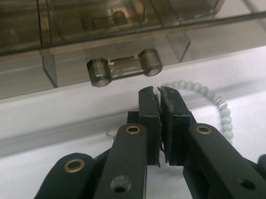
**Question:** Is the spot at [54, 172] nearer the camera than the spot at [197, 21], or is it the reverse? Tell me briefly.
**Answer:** The spot at [54, 172] sits closer.

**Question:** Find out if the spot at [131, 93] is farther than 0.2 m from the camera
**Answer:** nope

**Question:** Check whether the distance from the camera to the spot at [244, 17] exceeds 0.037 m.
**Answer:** yep

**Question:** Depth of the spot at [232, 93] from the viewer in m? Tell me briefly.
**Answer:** I'd estimate 0.138 m.

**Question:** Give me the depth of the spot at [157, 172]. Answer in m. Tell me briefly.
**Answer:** 0.106 m from the camera.

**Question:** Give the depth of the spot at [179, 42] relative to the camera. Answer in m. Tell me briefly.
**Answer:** Roughly 0.089 m from the viewpoint.

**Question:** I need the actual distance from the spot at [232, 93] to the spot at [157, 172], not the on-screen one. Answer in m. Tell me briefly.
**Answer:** Looks like 0.085 m.

